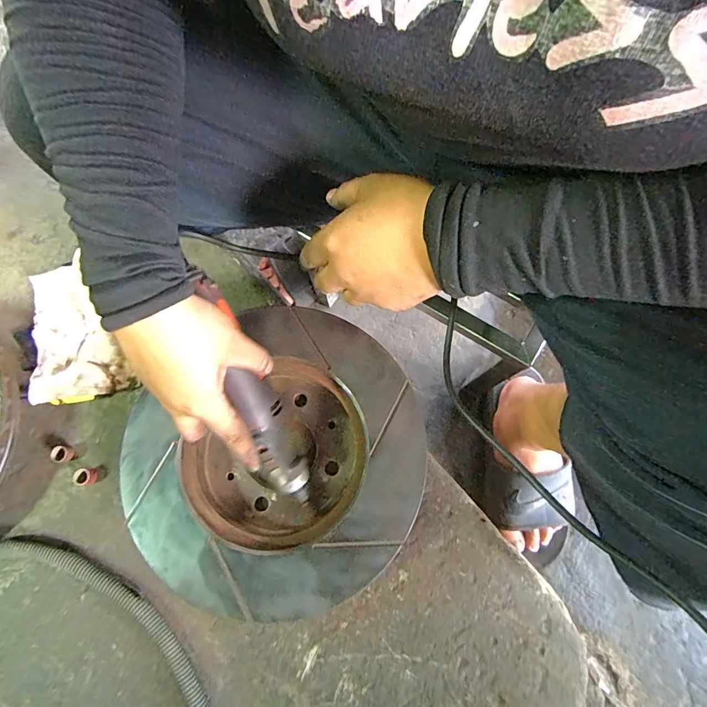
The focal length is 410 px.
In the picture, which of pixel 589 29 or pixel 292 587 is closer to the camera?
pixel 589 29

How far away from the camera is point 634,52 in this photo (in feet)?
0.407

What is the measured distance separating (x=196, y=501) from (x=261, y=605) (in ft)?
0.317

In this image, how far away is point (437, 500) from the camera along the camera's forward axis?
1.217ft

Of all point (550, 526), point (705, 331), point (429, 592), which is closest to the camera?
point (705, 331)

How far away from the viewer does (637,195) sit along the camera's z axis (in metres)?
0.185

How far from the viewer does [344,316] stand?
66.3cm

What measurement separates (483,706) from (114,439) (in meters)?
0.399

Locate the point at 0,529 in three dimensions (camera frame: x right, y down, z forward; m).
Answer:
(-0.328, 0.163, 0.376)

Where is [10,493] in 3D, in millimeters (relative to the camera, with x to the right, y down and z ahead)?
(-322, 132, 380)

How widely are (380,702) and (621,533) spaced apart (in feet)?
0.774

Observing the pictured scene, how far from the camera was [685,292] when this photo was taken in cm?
19.3

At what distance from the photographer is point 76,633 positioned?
349mm

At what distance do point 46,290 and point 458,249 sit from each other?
0.426 m

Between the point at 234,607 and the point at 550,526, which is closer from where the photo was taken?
the point at 234,607

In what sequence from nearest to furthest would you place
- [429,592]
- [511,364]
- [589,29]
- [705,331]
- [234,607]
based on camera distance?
[589,29] → [705,331] → [234,607] → [429,592] → [511,364]

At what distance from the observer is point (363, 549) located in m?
0.320

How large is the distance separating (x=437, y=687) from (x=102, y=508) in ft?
1.096

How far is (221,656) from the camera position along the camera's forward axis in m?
0.341

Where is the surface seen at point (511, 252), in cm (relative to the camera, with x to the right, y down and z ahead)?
(8.4, -5.4, 21.5)

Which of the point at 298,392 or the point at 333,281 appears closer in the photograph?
the point at 333,281

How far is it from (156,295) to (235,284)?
7.40 inches

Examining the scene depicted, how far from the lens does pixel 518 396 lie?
523 mm
